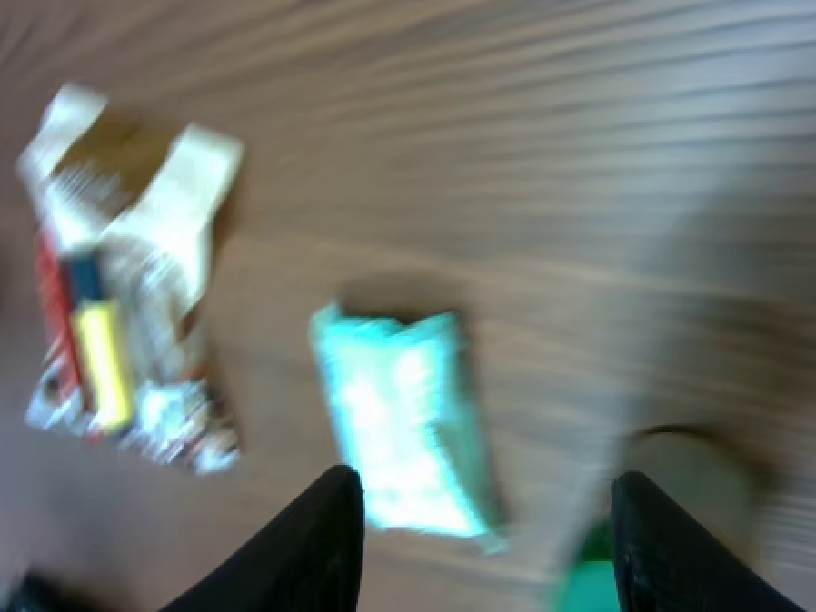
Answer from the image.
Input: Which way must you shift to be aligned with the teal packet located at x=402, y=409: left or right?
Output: I'd say left.
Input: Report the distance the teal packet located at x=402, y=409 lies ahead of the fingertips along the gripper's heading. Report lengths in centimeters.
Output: 15 centimeters.
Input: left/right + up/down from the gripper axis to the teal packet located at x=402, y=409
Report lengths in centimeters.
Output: Go 4 centimeters left and 10 centimeters down.
